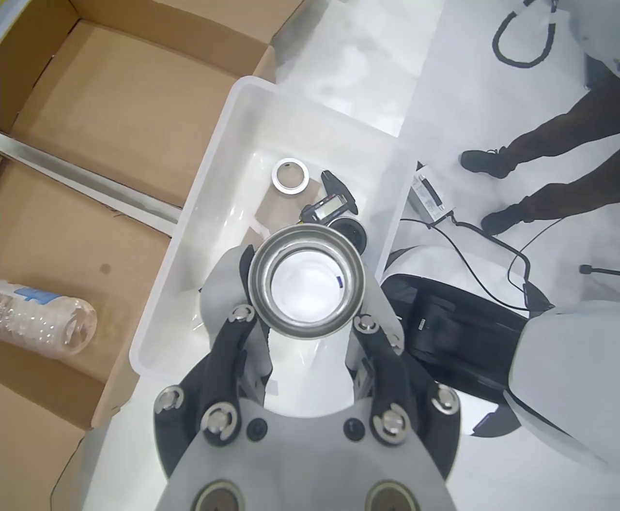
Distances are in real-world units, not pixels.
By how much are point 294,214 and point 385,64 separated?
0.926 ft

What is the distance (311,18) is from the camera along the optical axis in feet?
1.089

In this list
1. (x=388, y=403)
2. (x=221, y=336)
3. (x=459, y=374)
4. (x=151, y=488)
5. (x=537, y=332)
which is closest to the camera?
(x=388, y=403)

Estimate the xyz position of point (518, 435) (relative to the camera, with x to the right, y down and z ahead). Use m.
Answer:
(1.082, 0.869, 1.061)

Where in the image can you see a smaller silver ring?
[290, 176]

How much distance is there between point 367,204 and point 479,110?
4.628 ft

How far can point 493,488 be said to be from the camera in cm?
103.2

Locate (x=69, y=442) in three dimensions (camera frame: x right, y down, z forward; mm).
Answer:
(-247, 185, 214)

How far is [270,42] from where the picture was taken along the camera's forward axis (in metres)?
0.253

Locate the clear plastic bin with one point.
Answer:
(227, 127)

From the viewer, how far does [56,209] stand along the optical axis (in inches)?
10.89

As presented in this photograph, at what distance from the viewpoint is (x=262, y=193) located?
312 mm

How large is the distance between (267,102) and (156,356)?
0.912 ft

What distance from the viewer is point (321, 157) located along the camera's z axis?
0.316 metres

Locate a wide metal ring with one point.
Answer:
(307, 281)

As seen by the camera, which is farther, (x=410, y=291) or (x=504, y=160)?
(x=504, y=160)

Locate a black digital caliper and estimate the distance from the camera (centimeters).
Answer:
[329,205], 30.6 centimeters

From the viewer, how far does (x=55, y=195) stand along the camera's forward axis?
0.277m

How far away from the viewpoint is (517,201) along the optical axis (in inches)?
45.93

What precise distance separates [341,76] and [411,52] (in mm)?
134

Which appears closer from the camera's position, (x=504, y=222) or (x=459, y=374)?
(x=459, y=374)

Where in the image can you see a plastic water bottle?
(43, 320)
